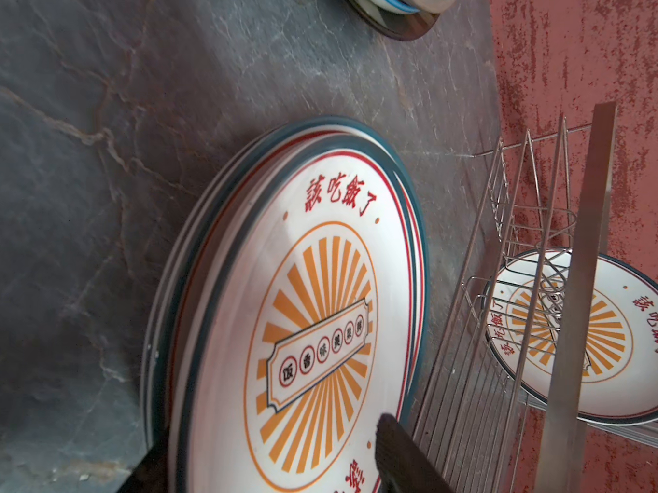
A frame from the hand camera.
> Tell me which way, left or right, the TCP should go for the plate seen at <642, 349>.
right
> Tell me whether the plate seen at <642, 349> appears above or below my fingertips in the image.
above
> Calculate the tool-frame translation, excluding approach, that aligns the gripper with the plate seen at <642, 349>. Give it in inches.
right 14.4 inches, then down 5.7 inches
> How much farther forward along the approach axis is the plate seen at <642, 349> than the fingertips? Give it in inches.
7.2 inches
